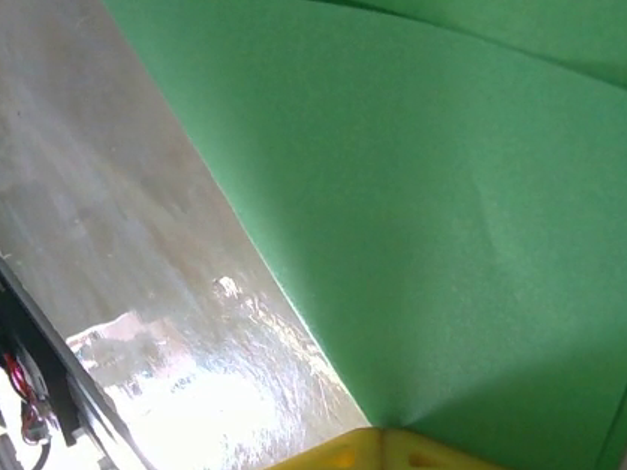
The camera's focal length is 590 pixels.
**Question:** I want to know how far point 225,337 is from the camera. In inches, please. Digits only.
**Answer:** 5.2

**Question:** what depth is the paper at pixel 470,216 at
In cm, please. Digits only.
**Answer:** 6.1

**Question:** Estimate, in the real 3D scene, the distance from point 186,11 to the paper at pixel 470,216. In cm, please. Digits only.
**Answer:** 5.6

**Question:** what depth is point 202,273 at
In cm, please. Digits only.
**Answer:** 12.8

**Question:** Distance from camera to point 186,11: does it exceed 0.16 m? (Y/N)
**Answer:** N

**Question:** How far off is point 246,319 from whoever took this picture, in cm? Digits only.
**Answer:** 11.9

